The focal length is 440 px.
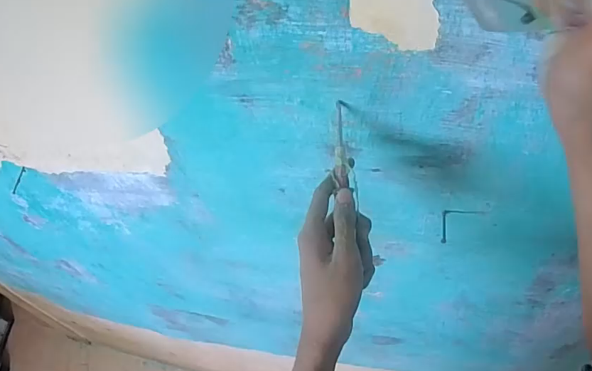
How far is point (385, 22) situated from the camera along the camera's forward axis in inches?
13.33

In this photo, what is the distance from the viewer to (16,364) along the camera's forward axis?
7.557 ft

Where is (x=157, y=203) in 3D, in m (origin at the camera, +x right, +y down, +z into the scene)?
(-0.234, 0.025, 0.710)

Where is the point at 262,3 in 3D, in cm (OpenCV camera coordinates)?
(-3.2, -15.5, 35.1)

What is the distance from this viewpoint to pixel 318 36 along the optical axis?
0.368m

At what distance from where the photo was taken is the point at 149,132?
21.47 inches

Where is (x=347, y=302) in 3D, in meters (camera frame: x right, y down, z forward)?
(0.043, 0.099, 0.361)

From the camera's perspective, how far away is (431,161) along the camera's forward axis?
0.462 m

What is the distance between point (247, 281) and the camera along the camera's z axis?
895 millimetres

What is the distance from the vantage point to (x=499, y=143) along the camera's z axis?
40.9cm

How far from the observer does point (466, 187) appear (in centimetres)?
47.9

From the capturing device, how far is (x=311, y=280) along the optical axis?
1.223ft
